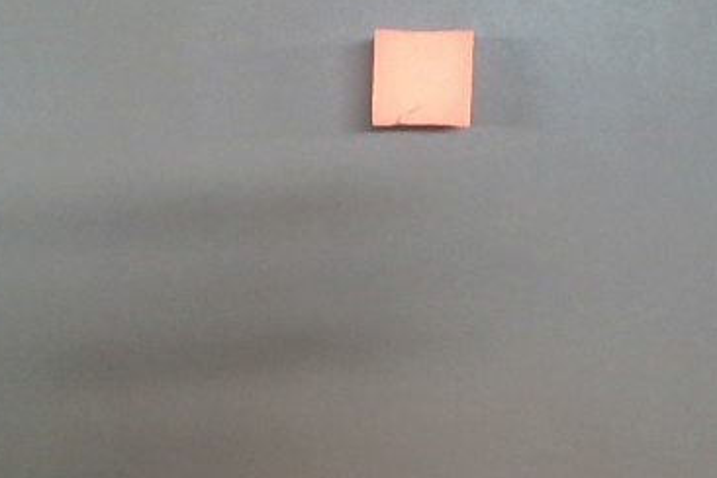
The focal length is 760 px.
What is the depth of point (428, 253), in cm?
56.9
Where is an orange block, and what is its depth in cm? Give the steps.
Position in the image: (422, 73)
Edge pixels: (375, 78), (471, 78)
Span in the image = 471 − 375 = 96 px
Actual span ≈ 6.4 cm
Distance from the camera = focal length × actual span ÷ span in the image = 760 × 6.4 ÷ 96 = 50.7 cm
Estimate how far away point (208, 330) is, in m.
0.591
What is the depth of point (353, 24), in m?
0.526
